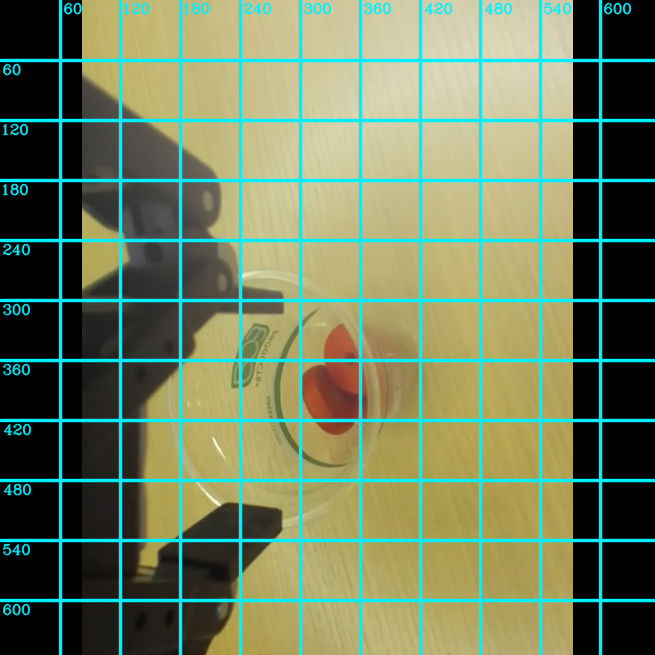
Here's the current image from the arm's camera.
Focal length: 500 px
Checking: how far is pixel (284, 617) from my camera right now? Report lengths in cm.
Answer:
30.8
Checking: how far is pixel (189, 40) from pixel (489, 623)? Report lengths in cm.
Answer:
40.4
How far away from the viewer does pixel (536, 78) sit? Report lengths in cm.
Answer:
24.3
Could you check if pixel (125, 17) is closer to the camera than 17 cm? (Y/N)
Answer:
N
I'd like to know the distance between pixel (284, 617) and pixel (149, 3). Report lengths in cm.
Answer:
43.5
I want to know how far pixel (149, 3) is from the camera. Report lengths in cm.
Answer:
37.0
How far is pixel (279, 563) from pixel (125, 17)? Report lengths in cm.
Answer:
41.1
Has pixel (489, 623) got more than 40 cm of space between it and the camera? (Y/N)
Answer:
N
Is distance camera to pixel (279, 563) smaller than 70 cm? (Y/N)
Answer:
Y
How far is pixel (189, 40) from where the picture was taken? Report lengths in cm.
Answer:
35.1
